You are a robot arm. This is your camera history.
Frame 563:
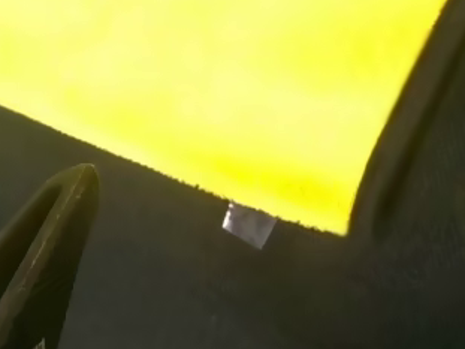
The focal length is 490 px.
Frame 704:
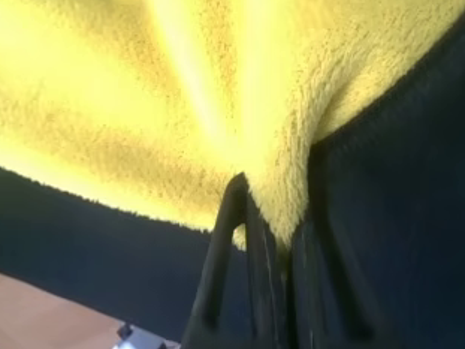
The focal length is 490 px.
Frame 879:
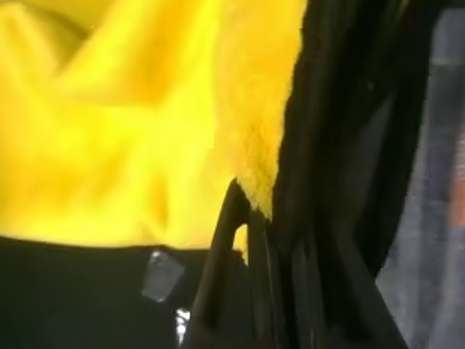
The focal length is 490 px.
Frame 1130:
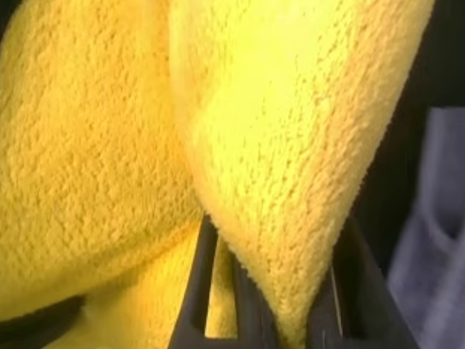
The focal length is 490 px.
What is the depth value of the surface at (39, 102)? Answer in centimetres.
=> 12.4 centimeters
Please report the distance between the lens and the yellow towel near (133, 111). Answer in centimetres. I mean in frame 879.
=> 23.2 centimeters
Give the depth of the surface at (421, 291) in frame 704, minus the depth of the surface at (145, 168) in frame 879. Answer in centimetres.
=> -3.4 centimeters
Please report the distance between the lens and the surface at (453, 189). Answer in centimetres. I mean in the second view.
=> 18.5 centimeters
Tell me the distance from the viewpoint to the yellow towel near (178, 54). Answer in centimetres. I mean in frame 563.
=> 16.1 centimeters
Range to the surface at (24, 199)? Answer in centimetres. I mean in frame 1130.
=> 12.6 centimeters
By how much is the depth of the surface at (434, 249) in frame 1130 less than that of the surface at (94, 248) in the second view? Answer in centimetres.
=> 6.0 centimeters
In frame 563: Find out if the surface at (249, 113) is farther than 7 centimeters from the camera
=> yes
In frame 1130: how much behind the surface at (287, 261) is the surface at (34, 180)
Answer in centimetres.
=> 3.8 centimeters
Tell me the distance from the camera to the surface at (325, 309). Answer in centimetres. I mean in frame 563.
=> 17.9 centimeters
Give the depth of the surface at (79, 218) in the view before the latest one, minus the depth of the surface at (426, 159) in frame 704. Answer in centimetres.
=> 6.6 centimeters
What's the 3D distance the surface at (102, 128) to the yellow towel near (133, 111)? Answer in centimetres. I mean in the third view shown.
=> 2.3 centimeters
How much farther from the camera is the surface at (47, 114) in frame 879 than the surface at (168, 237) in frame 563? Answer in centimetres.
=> 5.9 centimeters
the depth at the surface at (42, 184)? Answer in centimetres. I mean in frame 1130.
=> 12.5 centimeters
